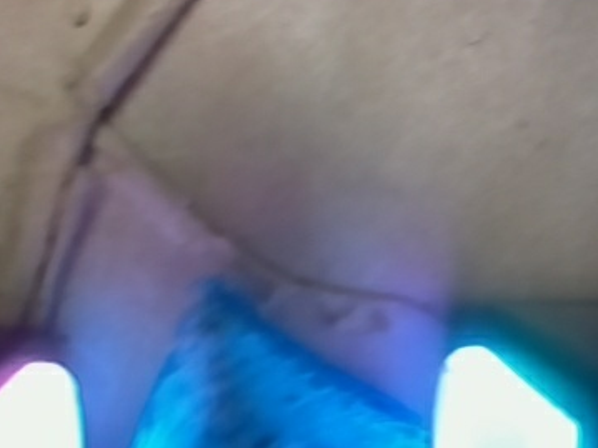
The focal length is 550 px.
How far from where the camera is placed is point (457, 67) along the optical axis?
7.8cm

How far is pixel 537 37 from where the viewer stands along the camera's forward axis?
0.08 meters

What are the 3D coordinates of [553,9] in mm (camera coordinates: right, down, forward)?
(36, -30, 78)

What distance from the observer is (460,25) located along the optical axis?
0.08 m

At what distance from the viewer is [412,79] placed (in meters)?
0.08

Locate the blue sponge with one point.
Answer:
[270, 447]

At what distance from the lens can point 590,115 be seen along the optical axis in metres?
0.08

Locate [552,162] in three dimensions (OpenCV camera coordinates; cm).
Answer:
(3.6, -0.9, 8.1)

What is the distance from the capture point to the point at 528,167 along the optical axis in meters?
0.08

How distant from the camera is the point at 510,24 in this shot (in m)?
0.08

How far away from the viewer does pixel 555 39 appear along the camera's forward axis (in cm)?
7.8
